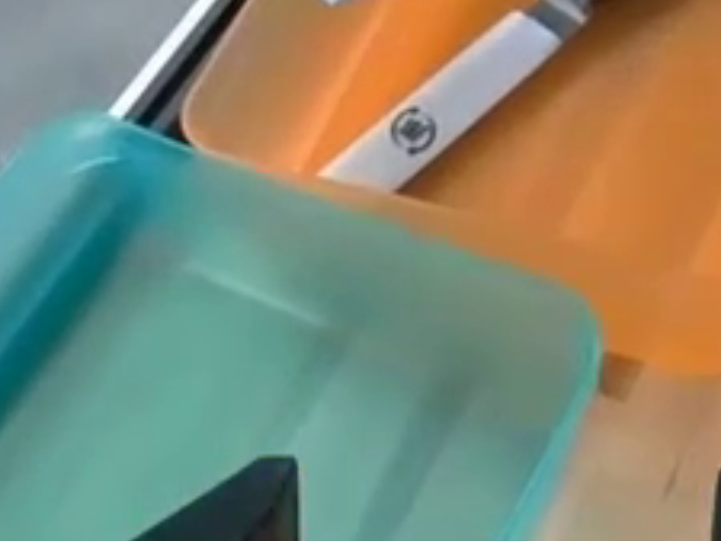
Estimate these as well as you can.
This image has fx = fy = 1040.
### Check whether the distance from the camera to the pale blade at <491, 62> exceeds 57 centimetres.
No.

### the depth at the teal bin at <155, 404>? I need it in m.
0.343 metres.

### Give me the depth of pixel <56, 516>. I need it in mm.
326 millimetres.

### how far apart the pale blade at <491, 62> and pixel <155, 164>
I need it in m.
0.133 metres.

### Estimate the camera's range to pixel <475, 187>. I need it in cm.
36.8 centimetres.

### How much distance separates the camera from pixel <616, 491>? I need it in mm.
301 millimetres.

